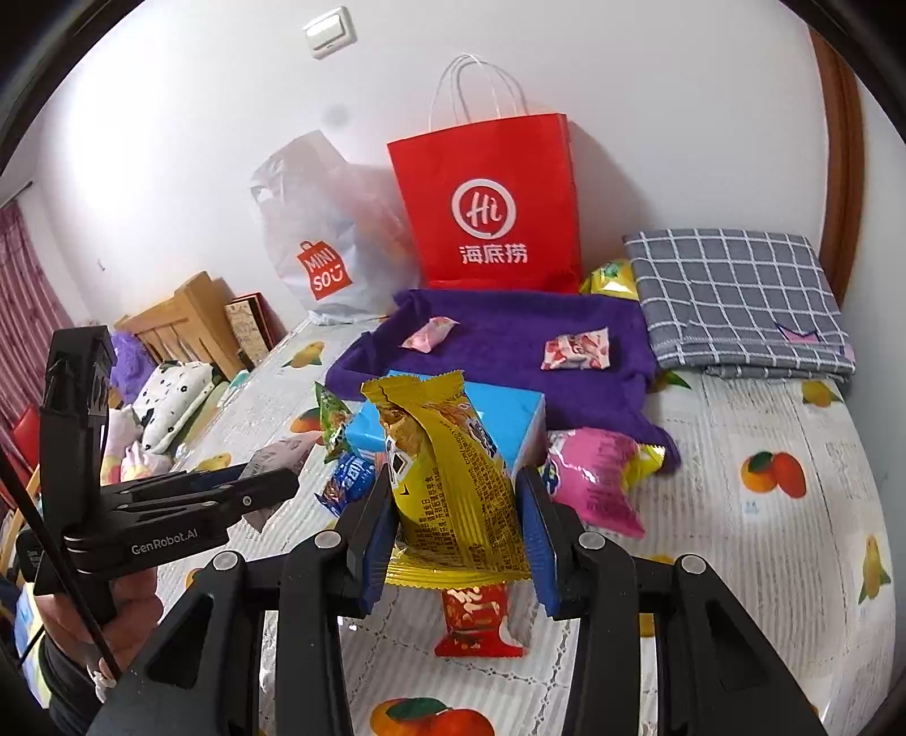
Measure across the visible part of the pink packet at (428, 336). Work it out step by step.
True size: about 6.1 cm
Endpoints: (414, 349), (449, 318)
Size in the image = sqrt((449 - 414)^2 + (349 - 318)^2) = 47 px
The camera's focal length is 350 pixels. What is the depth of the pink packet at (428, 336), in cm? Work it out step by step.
Depth = focal length * true size / size in the image = 350 * 6.1 / 47 = 45.4 cm
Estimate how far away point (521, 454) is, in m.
0.243
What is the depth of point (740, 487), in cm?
21.9
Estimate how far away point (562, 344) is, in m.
0.380
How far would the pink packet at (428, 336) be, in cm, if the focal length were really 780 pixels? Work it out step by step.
Depth = focal length * true size / size in the image = 780 * 6.1 / 47 = 101.2 cm
